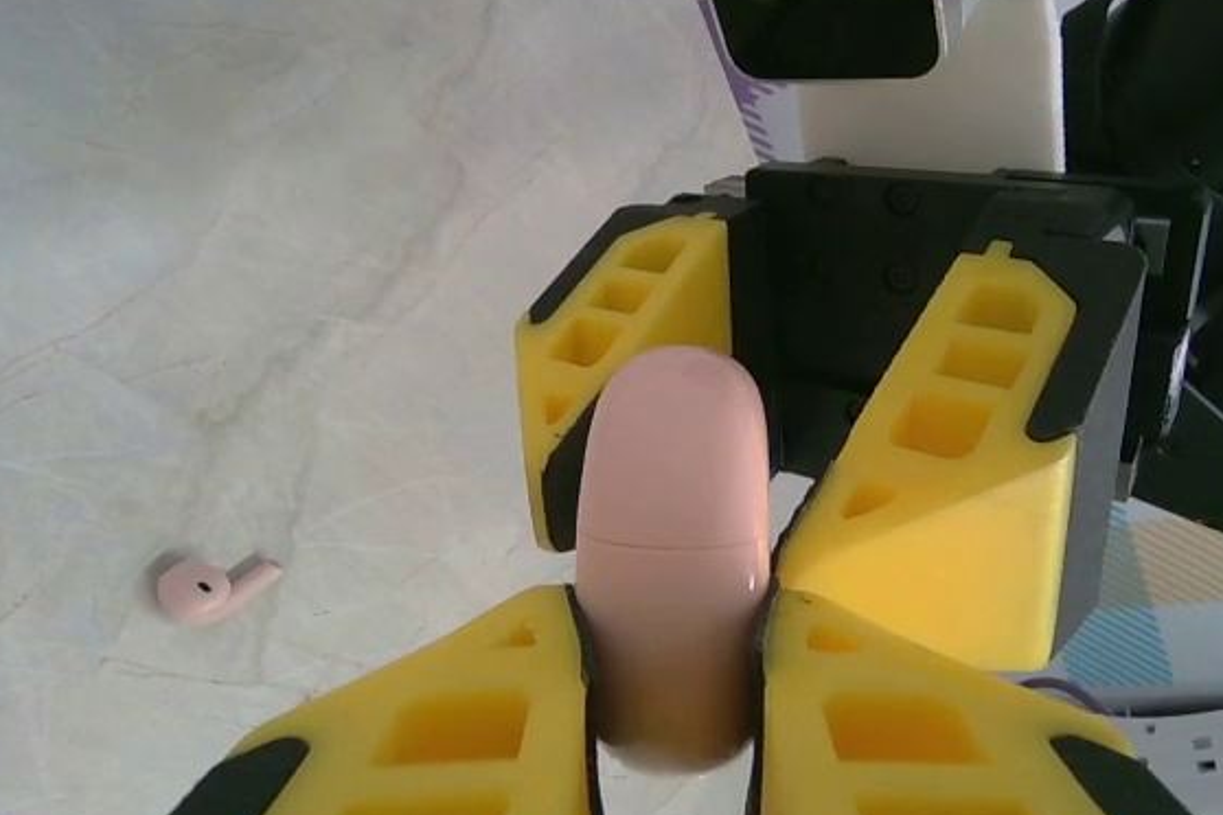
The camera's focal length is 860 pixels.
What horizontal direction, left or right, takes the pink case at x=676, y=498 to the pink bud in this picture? left
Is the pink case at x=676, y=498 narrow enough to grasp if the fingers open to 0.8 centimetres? nope
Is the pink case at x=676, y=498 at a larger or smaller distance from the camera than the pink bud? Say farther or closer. closer
